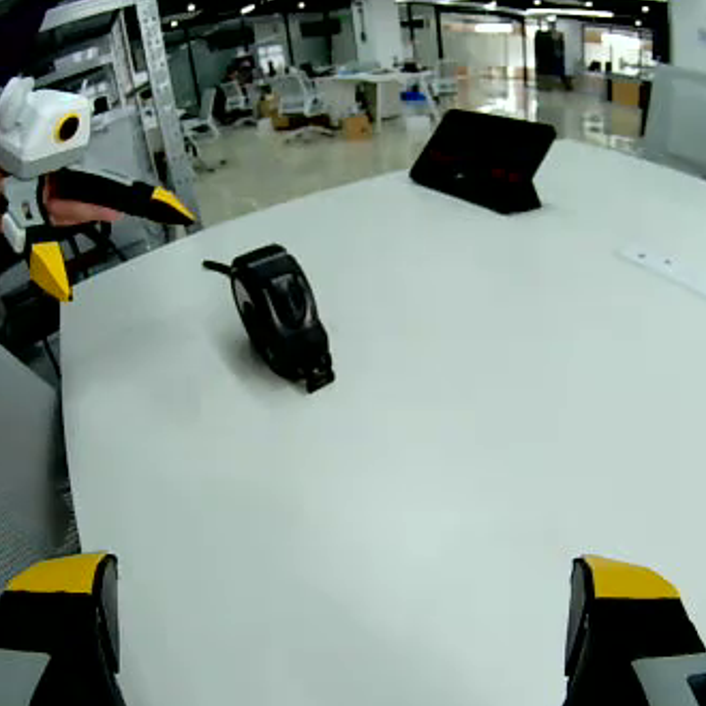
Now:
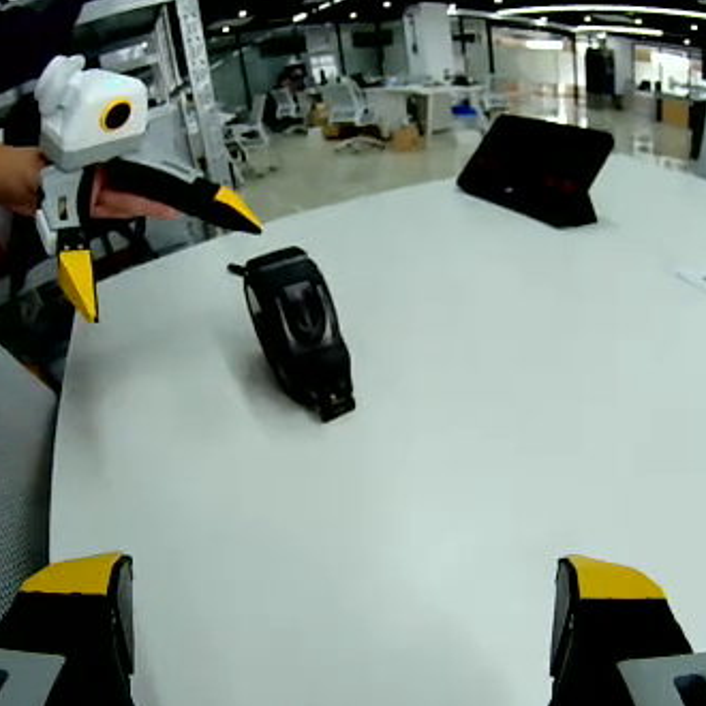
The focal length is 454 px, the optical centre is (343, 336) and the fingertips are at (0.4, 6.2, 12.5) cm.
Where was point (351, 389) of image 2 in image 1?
[330, 363]
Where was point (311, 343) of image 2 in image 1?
[295, 326]
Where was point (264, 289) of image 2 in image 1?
[252, 283]
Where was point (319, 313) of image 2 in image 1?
[301, 300]
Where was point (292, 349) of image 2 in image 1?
[280, 333]
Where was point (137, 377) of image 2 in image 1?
[131, 367]
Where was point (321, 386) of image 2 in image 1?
[307, 363]
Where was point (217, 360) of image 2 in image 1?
[204, 346]
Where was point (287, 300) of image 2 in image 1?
[275, 291]
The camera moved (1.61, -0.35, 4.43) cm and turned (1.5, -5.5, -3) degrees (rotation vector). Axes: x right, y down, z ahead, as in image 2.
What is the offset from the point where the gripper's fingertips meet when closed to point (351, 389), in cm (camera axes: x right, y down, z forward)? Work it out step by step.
Same point in image 1: (330, 363)
Lens distortion: small
Corrected for the turn = (330, 363) rotated by (-1.5, 5.5, 3) degrees = (372, 375)
Shift in x = 372 − 351 = 21 px
Pixels from centre = 372 − 343 = 29 px
Depth = (focal length × move right − pixels from centre × move ahead) ÷ shift = (454 × 1.61 − 29 × 4.43) ÷ 21 = (730.94 − 128.47) ÷ 21 = 602.47 ÷ 21 = 28.7 cm
Right of the camera = (x − centre x) × depth ÷ focal length = (351 − 343) × 28.7 ÷ 454 = 0.5 cm
Down from the camera = (y − centre y) × depth ÷ focal length = (389 − 336) × 28.7 ÷ 454 = 3.4 cm
Offset = (right, down, depth) − fingertips = (0.5, 3.4, 28.7) − (0.4, 6.2, 12.5) = (0.1, -2.8, 16.2) cm
Between the fingers? no
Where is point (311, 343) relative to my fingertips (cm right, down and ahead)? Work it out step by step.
Same point in image 1: (295, 326)
Lens distortion: small
Corrected for the turn = (295, 326) rotated by (-1.5, 5.5, 3) degrees = (339, 337)
Shift in x = 339 − 311 = 28 px
Pixels from centre = 339 − 343 = -4 px
Depth = (focal length × move right − pixels from centre × move ahead) ÷ shift = (454 × 1.61 − (-4) × 4.43) ÷ 28 = (730.94 − (-17.72)) ÷ 28 = 748.66 ÷ 28 = 26.7 cm
Right of the camera = (x − centre x) × depth ÷ focal length = (311 − 343) × 26.7 ÷ 454 = -1.9 cm
Down from the camera = (y − centre y) × depth ÷ focal length = (343 − 336) × 26.7 ÷ 454 = 0.4 cm
Offset = (right, down, depth) − fingertips = (-1.9, 0.4, 26.7) − (0.4, 6.2, 12.5) = (-2.3, -5.8, 14.2) cm
Between the fingers? no
